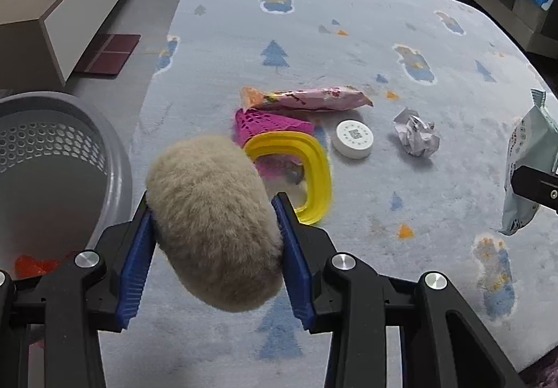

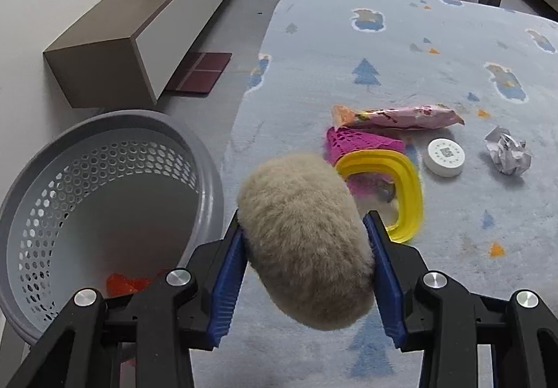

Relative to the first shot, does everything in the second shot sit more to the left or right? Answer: Right
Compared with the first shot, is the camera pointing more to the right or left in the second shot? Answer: Left
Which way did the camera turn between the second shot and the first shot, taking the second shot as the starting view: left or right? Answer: Right
